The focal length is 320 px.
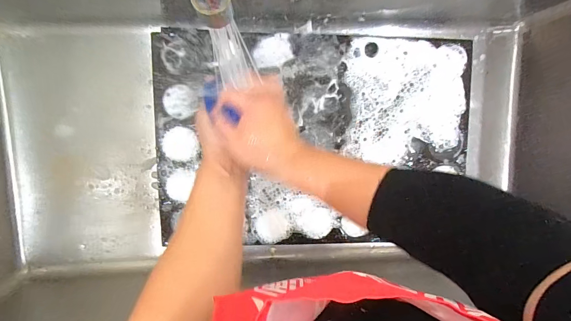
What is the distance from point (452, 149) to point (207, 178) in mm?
497

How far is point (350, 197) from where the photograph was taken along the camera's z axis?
311 mm

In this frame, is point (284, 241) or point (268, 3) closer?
point (268, 3)

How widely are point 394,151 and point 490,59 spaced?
300 millimetres

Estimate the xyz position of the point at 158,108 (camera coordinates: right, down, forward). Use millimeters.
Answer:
(-230, -94, 587)

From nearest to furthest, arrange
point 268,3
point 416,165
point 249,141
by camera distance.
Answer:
point 249,141 < point 268,3 < point 416,165

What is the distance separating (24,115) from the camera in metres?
0.632

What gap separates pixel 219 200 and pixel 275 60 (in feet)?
1.090

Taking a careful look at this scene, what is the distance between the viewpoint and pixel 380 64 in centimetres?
60.2

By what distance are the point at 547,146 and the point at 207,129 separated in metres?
0.680

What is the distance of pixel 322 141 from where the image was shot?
0.609m

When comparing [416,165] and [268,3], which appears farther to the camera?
[416,165]

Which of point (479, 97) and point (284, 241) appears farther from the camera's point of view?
point (479, 97)

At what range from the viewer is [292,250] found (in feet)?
2.322

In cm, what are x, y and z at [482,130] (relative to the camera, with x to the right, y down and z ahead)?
(43.0, -6.6, 70.9)

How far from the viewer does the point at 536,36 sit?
63.6cm

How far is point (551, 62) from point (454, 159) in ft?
0.854

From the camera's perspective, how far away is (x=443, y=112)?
2.033 ft

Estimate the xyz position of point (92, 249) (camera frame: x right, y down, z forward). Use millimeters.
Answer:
(-400, 183, 672)

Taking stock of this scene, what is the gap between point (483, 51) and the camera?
2.242 feet

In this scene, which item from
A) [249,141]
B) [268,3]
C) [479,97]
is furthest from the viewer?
[479,97]

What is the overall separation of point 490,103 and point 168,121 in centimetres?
66.2

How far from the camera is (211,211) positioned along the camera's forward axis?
335 millimetres
